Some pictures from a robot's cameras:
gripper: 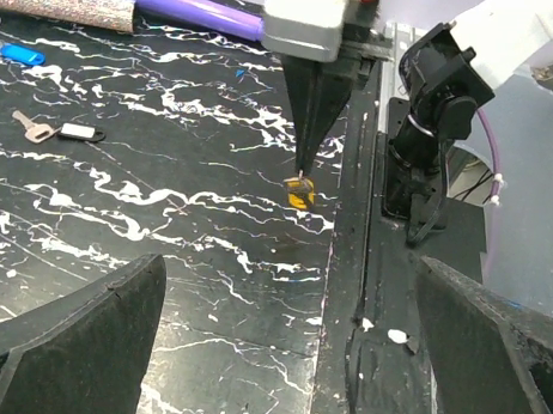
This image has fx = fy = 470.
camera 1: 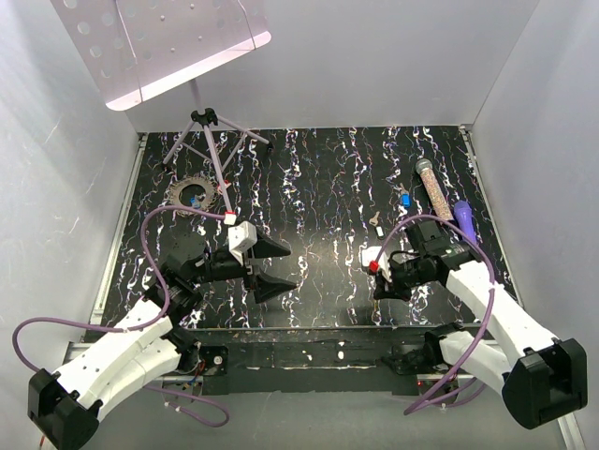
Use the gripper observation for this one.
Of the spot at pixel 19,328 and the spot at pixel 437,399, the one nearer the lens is the spot at pixel 19,328.
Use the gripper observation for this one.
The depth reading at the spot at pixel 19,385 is 0.07 m.
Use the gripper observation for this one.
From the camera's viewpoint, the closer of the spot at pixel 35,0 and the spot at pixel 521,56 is the spot at pixel 521,56.
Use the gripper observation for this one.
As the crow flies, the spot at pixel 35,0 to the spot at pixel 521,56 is 0.55 m.
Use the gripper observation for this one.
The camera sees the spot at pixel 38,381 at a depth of 0.08 m.
